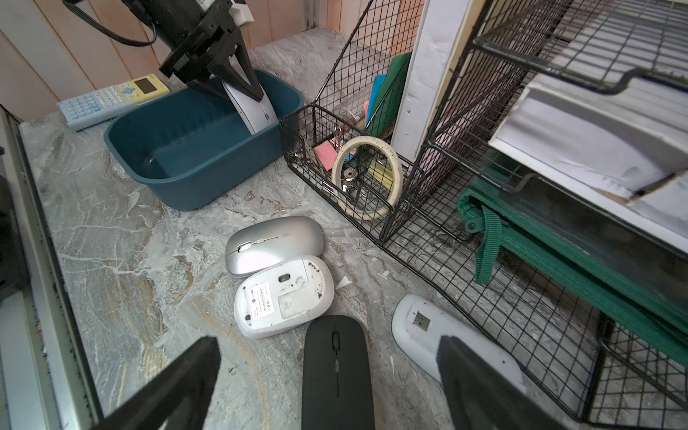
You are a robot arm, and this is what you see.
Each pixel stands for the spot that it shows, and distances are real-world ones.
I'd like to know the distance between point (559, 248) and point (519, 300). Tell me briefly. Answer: Around 129 millimetres.
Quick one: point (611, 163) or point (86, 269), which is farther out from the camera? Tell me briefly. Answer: Point (86, 269) lies farther out.
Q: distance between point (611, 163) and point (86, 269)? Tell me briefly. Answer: It comes to 464 millimetres.
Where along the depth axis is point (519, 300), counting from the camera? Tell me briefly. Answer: Approximately 264 millimetres.
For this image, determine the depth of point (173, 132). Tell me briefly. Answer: 371 millimetres, roughly.
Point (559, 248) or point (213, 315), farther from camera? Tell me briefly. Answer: Farther: point (213, 315)
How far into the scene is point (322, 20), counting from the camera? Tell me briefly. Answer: Around 726 millimetres.
